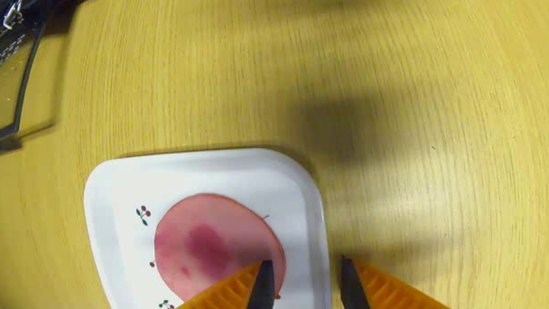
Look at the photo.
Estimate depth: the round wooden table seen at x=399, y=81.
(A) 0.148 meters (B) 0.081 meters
(A) 0.148 meters
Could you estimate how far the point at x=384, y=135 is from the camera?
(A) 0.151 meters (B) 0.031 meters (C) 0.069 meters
(A) 0.151 meters
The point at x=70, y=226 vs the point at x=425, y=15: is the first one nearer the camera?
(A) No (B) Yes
(A) No
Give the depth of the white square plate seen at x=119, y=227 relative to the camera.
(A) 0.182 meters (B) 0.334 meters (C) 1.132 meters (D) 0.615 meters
(A) 0.182 meters
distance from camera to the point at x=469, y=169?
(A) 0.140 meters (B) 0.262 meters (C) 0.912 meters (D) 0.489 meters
(A) 0.140 meters
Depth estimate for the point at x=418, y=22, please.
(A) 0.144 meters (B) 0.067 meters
(A) 0.144 meters
